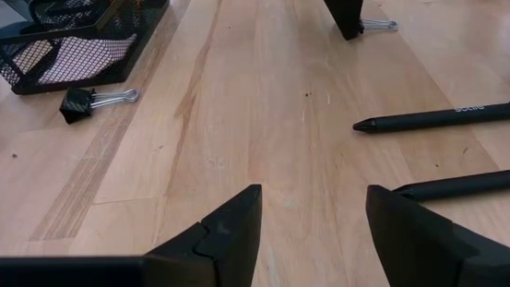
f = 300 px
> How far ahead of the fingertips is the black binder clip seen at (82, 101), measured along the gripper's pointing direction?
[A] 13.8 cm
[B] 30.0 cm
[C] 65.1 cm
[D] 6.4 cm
[A]
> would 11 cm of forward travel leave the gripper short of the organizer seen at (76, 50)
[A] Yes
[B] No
[A]
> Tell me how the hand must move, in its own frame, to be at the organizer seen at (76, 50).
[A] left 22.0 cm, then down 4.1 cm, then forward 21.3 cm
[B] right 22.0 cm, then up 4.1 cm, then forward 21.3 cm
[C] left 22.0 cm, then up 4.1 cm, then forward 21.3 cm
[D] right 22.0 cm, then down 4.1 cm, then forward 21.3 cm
[C]
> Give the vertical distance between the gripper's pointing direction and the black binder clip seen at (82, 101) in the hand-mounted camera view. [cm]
Up 0.6 cm
